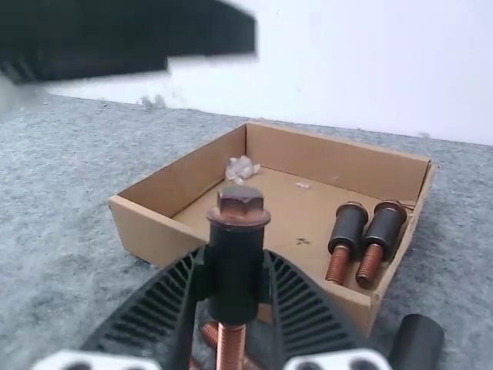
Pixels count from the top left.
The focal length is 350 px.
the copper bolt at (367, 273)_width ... 10 mm.
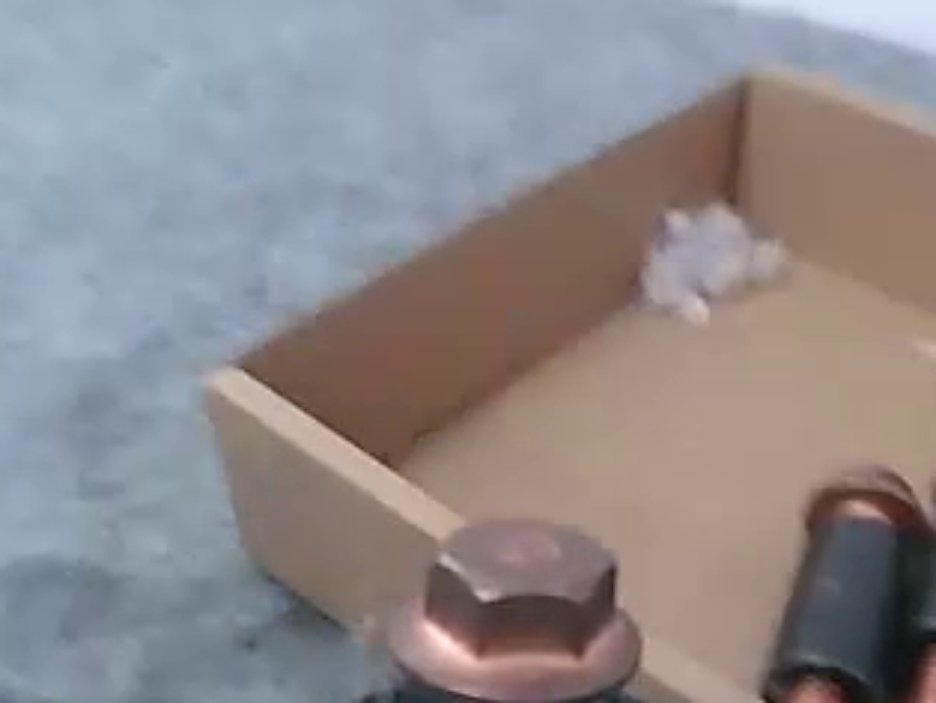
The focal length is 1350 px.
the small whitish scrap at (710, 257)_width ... 24 mm.
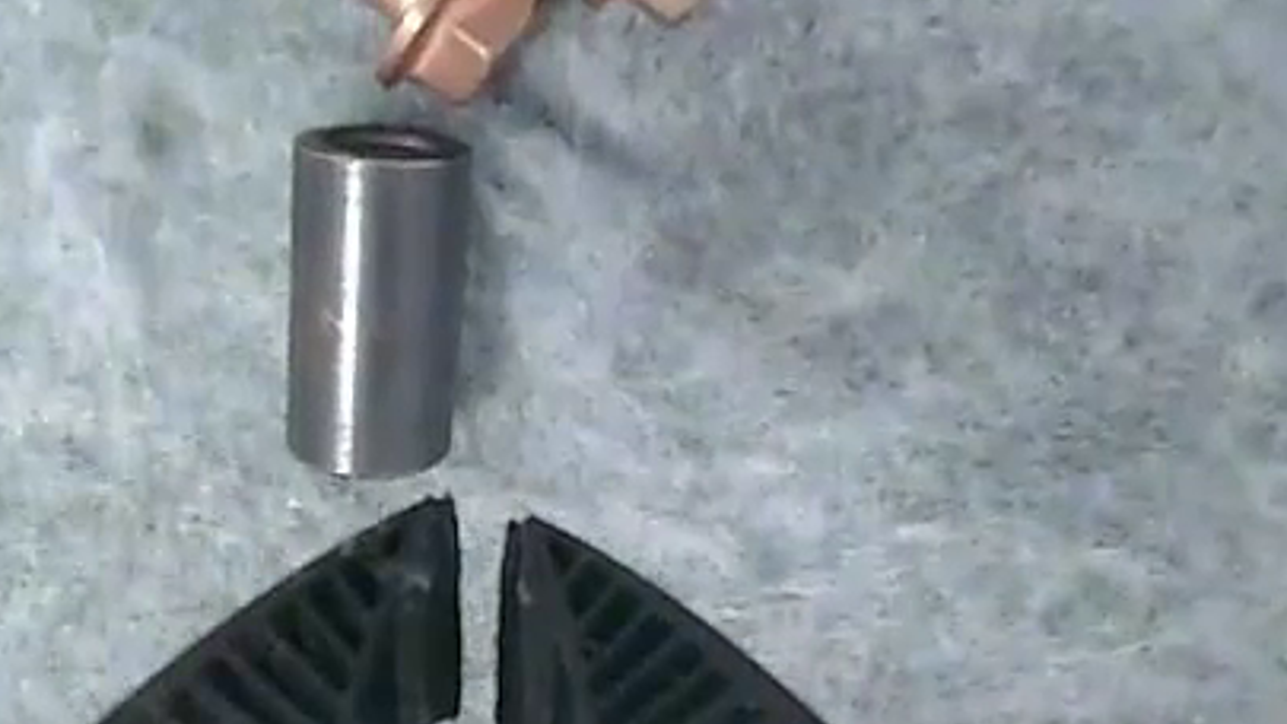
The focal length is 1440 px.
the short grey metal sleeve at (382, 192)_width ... 18 mm.
